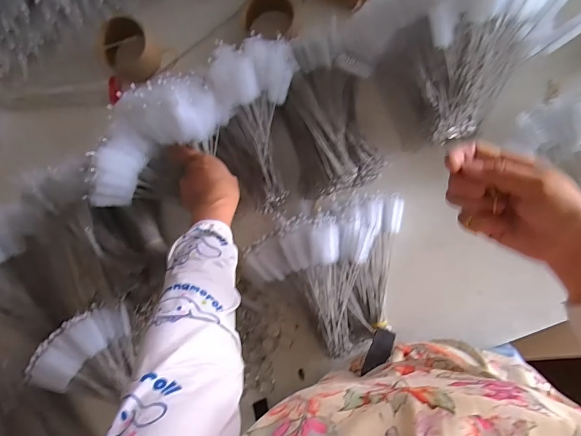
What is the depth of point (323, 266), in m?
0.502
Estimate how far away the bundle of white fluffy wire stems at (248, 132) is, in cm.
50.3
